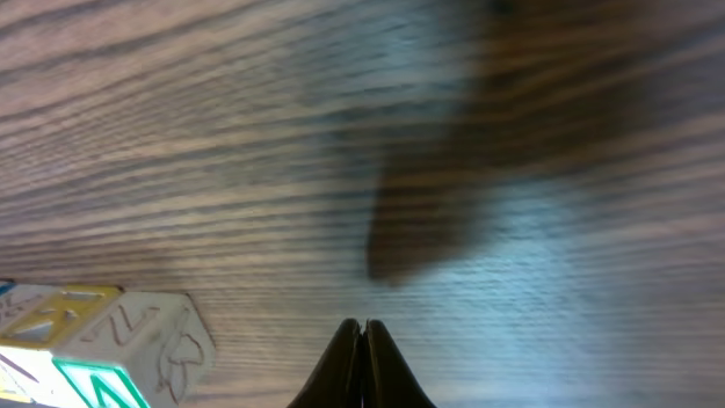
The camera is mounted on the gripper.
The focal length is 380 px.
Q1. I'd like the distance from the camera to the surface at 637,224. Answer in cm. Round it.
A1. Approximately 8 cm

Q2. Which is nearer to us in this shot, the surface at 21,314 or the surface at 85,38?
A2. The surface at 85,38

Q3. How far is the surface at 477,212 from where the picture was taken? Answer in cm. Round it.
A3. Approximately 9 cm

Q4. I'd like the distance from the camera to the surface at 599,146. Answer in cm. Round it.
A4. Approximately 7 cm

Q5. So is the surface at 272,81 further from the camera than 19 cm, would you say? Reply YES or NO.
A5. NO

Q6. Is the surface at 678,294 more than 3.7 cm from where the picture was taken? Reply YES or NO.
A6. YES

